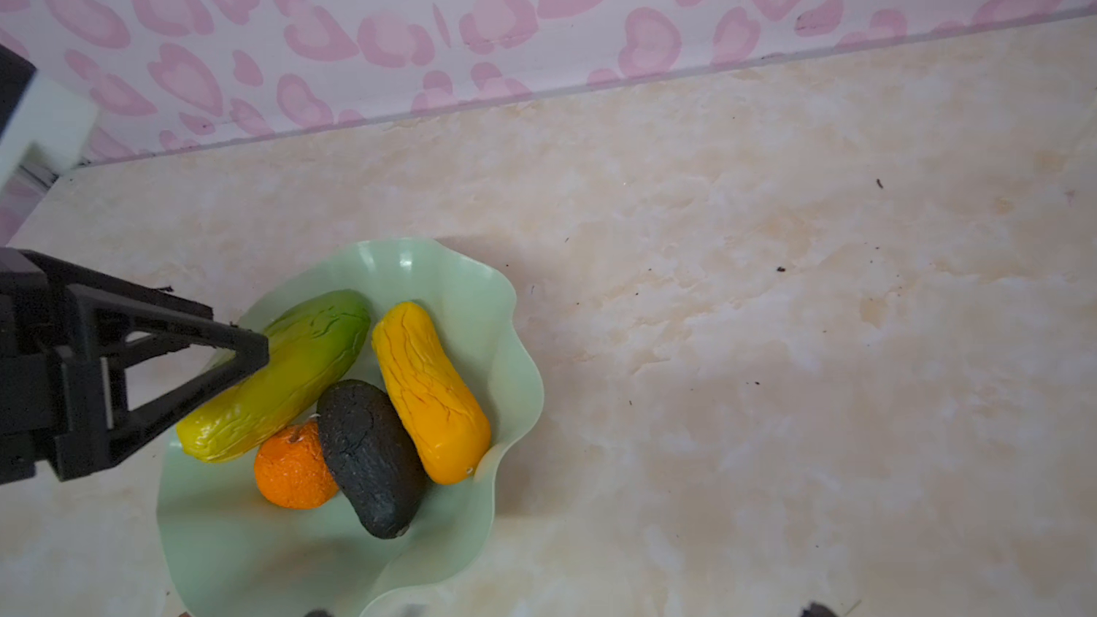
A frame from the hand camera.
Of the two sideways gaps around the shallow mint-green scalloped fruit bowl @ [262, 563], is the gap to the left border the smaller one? yes
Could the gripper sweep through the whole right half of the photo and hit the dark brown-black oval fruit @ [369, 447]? no
